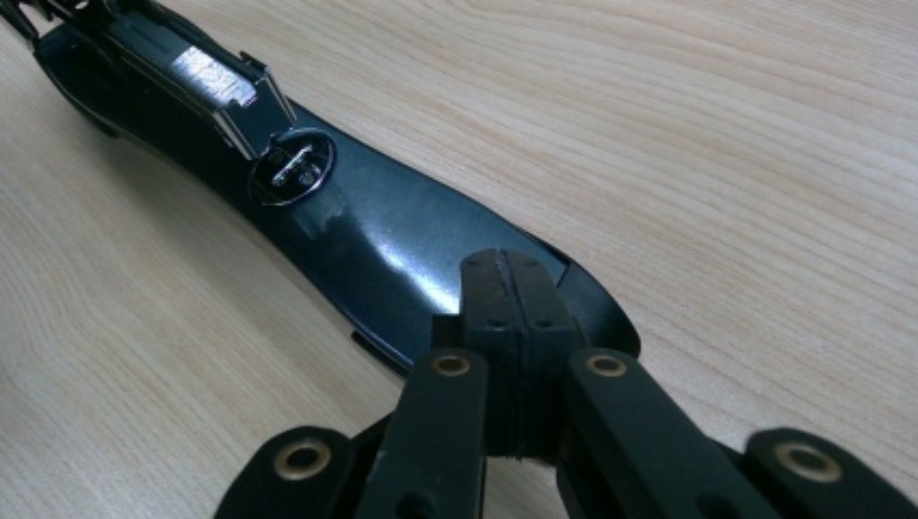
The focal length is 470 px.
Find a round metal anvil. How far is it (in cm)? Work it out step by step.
Location: (291, 169)
Opposite edges: (264, 205), (321, 131)
Apparent size = √((321 − 264)² + (205 − 131)²) = 93 px
Actual size ≈ 2.7 cm
Depth = focal length × actual size ÷ apparent size = 470 × 2.7 ÷ 93 = 13.6 cm
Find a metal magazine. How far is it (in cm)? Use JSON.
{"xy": [195, 70], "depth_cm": 12.0}
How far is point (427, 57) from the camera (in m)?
0.177
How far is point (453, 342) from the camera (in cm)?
7.9
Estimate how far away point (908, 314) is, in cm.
11.8
